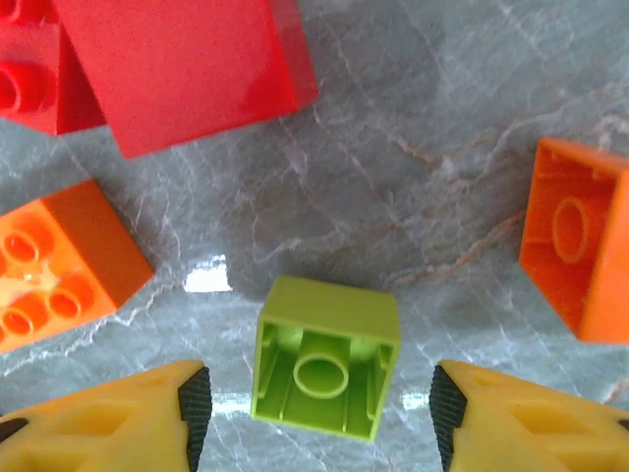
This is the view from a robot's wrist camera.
[INFO] point (225, 252) depth value (inches): 4.2
[INFO] camera-to-upturned green brick at (326, 359) distance (inches): 3.8
[INFO] point (194, 132) range from camera (inches): 2.4
[INFO] point (499, 349) depth value (inches): 4.2
[INFO] farther item, point (562, 159) vs point (448, 279): point (448, 279)
[INFO] camera range to point (606, 407) (inches): 2.6
